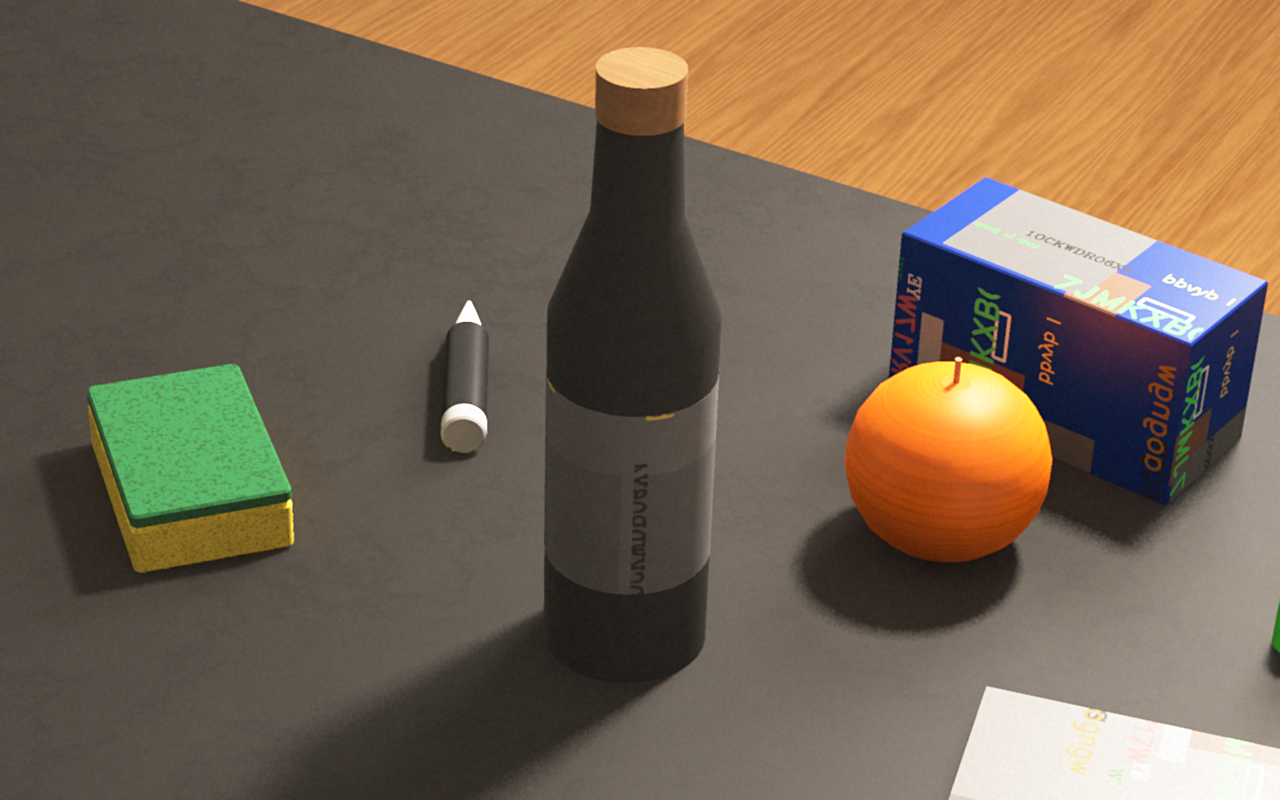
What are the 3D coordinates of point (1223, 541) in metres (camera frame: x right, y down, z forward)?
(0.228, 0.055, 1.083)

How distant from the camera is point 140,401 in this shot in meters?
1.095

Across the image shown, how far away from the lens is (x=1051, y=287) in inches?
43.04

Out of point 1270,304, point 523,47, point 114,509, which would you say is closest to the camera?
point 114,509

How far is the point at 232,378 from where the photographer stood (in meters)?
1.111

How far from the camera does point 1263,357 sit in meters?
1.198

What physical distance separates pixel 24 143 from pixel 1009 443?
547mm

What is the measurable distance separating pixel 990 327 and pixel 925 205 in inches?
80.38

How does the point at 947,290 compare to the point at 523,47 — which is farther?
the point at 523,47

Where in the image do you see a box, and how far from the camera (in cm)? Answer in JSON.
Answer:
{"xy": [1085, 331], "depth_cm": 108.9}

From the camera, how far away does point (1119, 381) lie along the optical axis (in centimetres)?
108.9

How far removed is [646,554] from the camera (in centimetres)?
96.8

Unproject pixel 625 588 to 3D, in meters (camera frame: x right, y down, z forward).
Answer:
(-0.005, 0.066, 0.976)

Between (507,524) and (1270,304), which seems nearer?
(507,524)

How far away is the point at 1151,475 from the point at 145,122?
0.538m

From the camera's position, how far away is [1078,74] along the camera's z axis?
11.273 feet

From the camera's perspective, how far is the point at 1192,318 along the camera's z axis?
1076 millimetres

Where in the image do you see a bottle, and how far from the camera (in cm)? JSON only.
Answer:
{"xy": [631, 396], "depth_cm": 93.2}

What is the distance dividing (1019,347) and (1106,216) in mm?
2063
